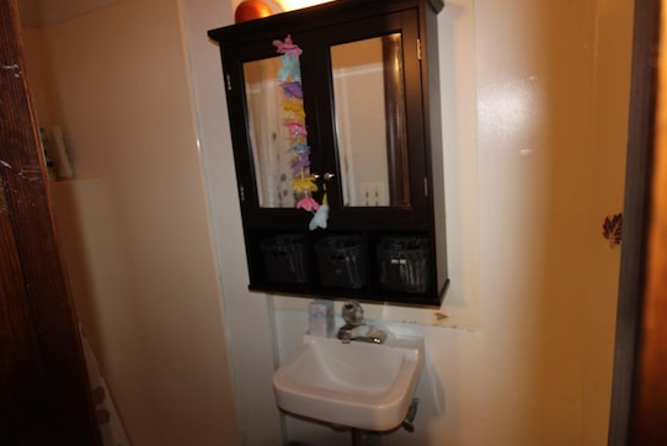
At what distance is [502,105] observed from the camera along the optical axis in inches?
37.0

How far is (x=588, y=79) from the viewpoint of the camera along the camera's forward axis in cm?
84

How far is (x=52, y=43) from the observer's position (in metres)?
1.58

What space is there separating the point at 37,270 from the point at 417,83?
2.71 feet

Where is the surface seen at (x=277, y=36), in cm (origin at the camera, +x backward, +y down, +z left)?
(-98, -53, 16)

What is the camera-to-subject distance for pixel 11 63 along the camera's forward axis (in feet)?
1.45

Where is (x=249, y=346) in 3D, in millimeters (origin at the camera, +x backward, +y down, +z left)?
(-1411, 486, 331)

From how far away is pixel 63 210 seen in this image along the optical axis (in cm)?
156

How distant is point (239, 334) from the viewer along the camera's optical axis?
1423 millimetres

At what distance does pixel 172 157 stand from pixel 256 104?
1.55 feet

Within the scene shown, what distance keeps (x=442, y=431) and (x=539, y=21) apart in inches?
50.4

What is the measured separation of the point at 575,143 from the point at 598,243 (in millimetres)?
260

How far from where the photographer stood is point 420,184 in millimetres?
905

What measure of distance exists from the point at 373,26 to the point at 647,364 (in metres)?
0.86

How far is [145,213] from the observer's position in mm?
1517

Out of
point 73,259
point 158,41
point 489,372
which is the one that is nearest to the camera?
point 489,372

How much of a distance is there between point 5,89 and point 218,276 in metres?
1.04

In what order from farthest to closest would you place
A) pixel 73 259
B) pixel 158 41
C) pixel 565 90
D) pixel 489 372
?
1. pixel 73 259
2. pixel 158 41
3. pixel 489 372
4. pixel 565 90

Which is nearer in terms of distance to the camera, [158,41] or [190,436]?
[158,41]

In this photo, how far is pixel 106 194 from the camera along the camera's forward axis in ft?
5.20

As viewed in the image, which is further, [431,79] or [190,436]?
[190,436]

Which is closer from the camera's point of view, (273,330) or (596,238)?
(596,238)

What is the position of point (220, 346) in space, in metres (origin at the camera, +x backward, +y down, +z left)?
(-1.47, 0.50, 0.46)
